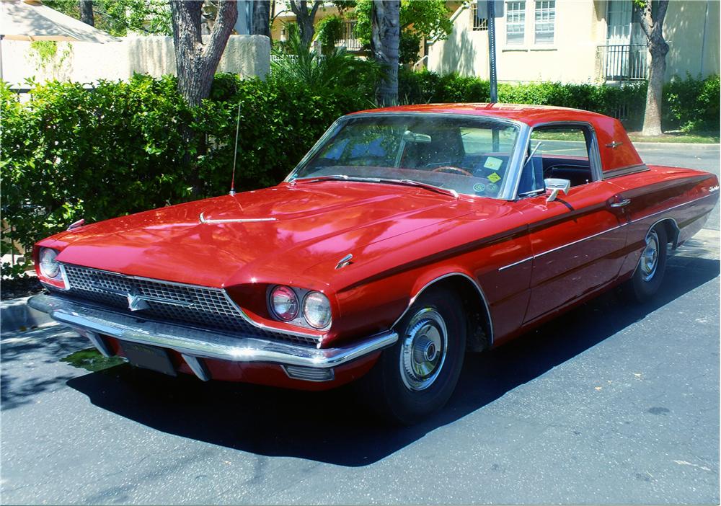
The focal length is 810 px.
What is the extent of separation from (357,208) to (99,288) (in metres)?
1.49

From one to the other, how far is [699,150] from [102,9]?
62.6 ft

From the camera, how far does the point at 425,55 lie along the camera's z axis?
36438 millimetres

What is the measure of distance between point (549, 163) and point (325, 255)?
3323 mm

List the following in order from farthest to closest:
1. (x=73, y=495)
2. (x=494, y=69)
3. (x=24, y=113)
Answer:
(x=494, y=69)
(x=24, y=113)
(x=73, y=495)

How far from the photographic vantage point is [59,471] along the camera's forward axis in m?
3.71

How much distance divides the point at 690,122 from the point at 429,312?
884 inches

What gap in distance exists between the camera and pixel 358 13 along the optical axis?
2925 cm

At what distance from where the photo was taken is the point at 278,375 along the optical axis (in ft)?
12.0

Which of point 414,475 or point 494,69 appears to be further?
point 494,69

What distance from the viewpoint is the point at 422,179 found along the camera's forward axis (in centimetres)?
517

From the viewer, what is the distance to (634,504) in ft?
11.3

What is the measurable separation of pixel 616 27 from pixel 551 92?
13.5ft

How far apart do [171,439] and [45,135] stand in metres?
3.44

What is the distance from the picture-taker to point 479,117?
5.38m

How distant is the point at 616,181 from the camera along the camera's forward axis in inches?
235

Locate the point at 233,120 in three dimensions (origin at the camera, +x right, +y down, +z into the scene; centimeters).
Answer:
(-122, -127, 775)

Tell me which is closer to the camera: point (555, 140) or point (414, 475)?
point (414, 475)

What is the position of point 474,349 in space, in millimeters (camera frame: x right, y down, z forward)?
(657, 557, 4691)

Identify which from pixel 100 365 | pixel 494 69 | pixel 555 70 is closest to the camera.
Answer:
pixel 100 365

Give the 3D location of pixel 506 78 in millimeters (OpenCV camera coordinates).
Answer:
(5382, -6419, 29875)

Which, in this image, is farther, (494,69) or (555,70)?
(555,70)

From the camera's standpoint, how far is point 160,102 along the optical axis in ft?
23.7
